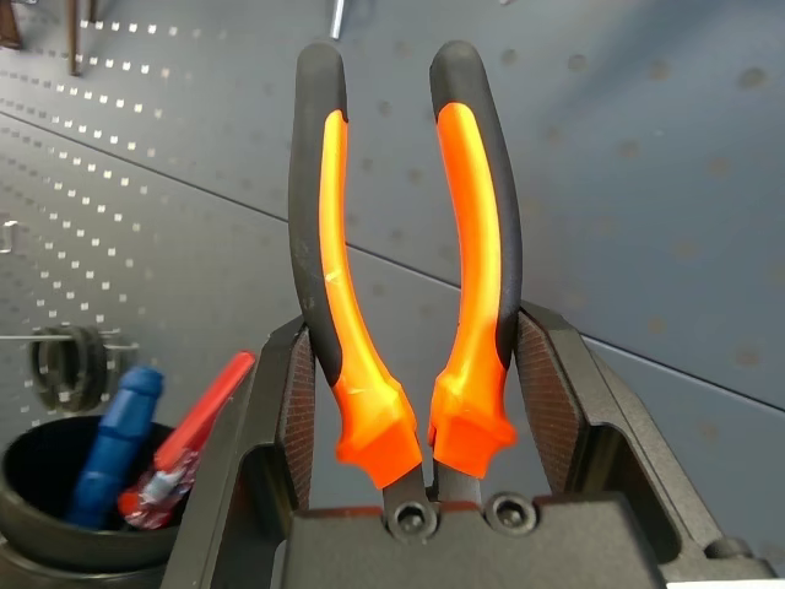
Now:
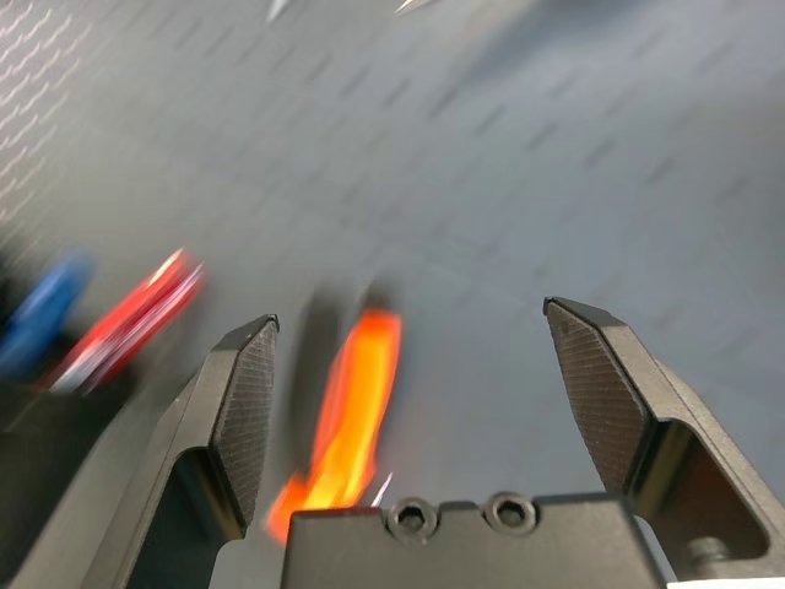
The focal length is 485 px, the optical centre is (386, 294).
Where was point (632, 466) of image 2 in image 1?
on the gripper
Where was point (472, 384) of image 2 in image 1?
hidden
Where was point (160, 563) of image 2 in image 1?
on the gripper
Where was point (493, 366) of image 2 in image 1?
hidden
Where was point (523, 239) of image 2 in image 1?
[666, 306]
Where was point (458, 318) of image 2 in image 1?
hidden
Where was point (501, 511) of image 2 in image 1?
on the gripper
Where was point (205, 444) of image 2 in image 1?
on the gripper
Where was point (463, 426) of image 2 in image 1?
hidden
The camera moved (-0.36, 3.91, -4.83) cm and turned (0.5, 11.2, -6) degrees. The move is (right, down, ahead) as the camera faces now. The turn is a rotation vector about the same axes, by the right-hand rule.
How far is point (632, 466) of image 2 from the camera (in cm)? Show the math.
In image 1: it moves with the camera, so can't triangulate
Depth ≈ 8.2 cm
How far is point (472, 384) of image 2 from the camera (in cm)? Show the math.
In image 1: hidden, so can't triangulate
Depth ≈ 22.9 cm
